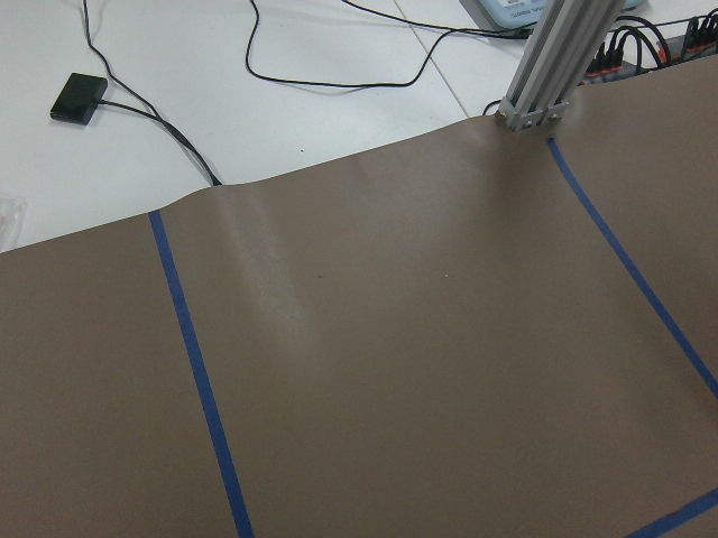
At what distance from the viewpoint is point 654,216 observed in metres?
0.517

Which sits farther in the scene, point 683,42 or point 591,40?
point 683,42

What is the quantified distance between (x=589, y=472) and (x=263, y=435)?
0.839 feet

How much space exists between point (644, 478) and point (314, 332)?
286mm

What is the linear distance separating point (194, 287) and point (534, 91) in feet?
1.199

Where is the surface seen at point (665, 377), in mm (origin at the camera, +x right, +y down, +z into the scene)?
(263, 91, 445)

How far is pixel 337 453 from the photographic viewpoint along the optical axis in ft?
1.309

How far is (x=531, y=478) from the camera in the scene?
401mm

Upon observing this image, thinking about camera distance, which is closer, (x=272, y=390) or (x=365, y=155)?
(x=272, y=390)

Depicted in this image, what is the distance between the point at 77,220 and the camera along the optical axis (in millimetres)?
586

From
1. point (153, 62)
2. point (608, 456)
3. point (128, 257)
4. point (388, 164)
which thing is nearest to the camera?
point (608, 456)

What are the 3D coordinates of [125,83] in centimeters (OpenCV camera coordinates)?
(-30.5, -24.5, 67.8)

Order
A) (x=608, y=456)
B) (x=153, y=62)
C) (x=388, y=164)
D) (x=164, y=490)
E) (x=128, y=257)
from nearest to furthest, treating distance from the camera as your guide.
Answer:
(x=164, y=490) < (x=608, y=456) < (x=128, y=257) < (x=388, y=164) < (x=153, y=62)

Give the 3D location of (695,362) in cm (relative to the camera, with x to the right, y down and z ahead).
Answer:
(29.3, 8.0, 45.3)

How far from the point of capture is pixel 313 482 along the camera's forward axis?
1.275ft

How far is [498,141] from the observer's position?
54.1 centimetres

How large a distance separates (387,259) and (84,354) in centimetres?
26.4

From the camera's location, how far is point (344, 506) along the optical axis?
0.383 meters

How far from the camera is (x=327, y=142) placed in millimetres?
662

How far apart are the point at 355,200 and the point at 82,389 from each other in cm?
28.2

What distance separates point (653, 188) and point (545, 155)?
114 millimetres

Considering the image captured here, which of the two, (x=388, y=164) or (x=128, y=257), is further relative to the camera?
(x=388, y=164)

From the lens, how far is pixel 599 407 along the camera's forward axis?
16.90 inches
